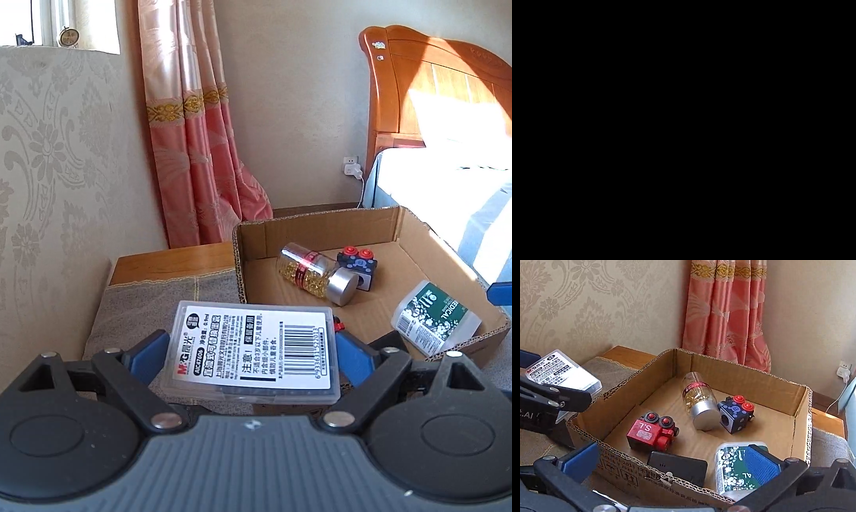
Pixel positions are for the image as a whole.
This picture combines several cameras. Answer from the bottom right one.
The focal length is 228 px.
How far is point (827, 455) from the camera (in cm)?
30.1
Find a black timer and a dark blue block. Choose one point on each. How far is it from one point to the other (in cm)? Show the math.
Black timer: pixel (678, 468), depth: about 24.3 cm
Dark blue block: pixel (736, 414), depth: about 31.4 cm
Offset in the image plane: about 10.0 cm
Depth offset = 31.4 - 24.3 = 7.1 cm
Straight-line distance = sqrt(offset in the image plane^2 + depth offset^2) = sqrt(10.0^2 + 7.1^2) = 12.3 cm
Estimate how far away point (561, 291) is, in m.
0.380
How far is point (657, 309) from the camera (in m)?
0.731
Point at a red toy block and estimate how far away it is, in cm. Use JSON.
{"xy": [649, 432], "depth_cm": 27.6}
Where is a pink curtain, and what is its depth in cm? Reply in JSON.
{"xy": [726, 304], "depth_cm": 83.3}
